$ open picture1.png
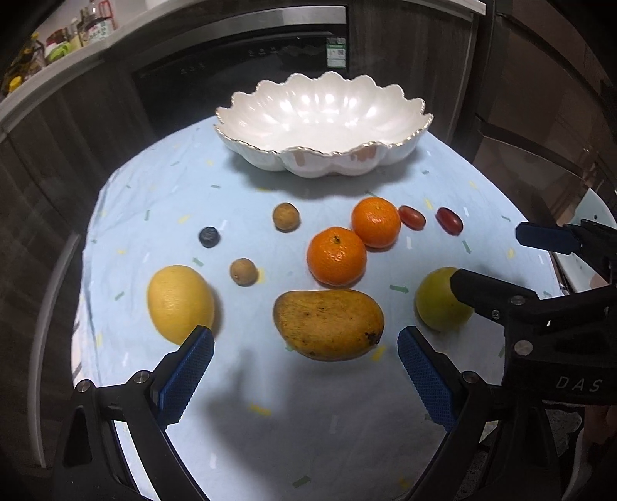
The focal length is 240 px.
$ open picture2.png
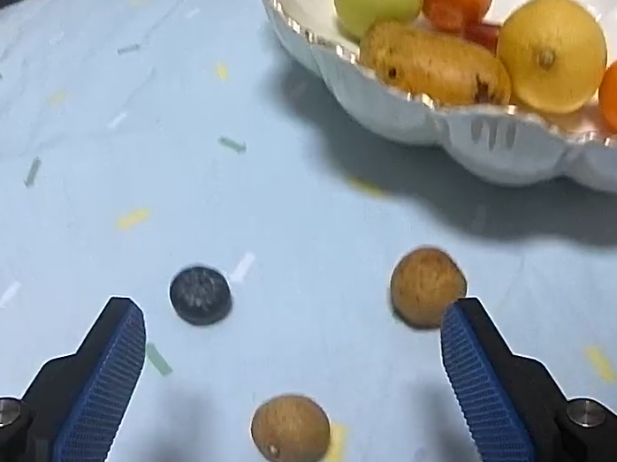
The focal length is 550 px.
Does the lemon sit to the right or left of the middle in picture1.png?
Left.
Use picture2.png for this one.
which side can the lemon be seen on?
Right.
